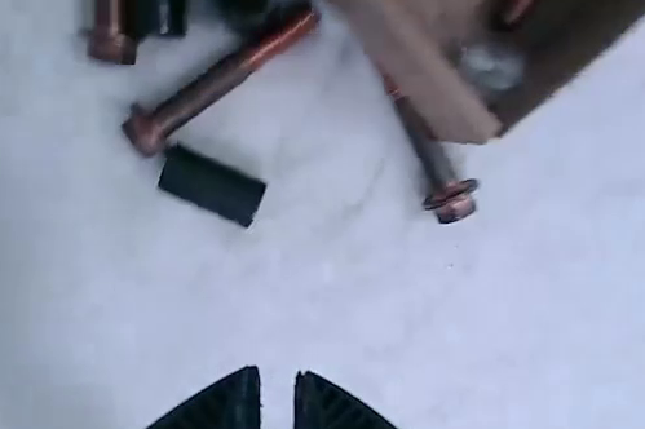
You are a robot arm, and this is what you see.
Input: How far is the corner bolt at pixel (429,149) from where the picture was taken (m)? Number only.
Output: 0.202
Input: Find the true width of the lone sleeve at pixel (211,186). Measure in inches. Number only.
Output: 0.7
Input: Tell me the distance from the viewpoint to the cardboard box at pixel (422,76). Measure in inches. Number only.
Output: 6.4
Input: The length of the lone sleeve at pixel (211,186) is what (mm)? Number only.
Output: 34
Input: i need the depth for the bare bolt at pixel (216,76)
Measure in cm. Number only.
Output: 18.5
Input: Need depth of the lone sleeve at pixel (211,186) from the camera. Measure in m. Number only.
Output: 0.197
